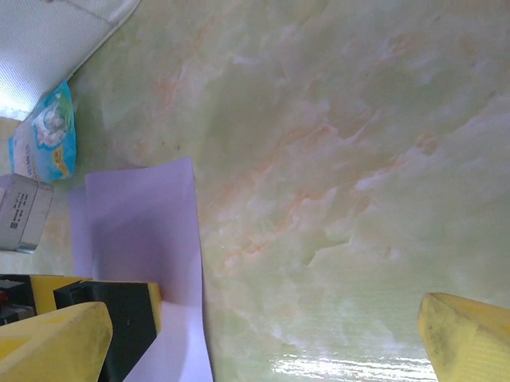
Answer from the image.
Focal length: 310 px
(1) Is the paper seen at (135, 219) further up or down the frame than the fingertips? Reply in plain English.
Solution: In the frame, the paper seen at (135, 219) appears further up.
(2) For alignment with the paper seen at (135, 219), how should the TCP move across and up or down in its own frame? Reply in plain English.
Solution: Aligning the claw with the paper seen at (135, 219) in the gripper's own frame takes 10 cm to the left and 5 cm down.
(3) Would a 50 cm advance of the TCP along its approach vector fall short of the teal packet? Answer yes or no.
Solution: No.
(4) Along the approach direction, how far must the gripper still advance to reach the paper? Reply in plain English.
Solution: Ignoring sideways offset, the paper is ahead of the fingertips along the gripper's axis by 15 cm.
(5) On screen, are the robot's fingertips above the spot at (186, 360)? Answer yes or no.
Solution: Yes.
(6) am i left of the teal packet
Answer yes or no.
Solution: No.
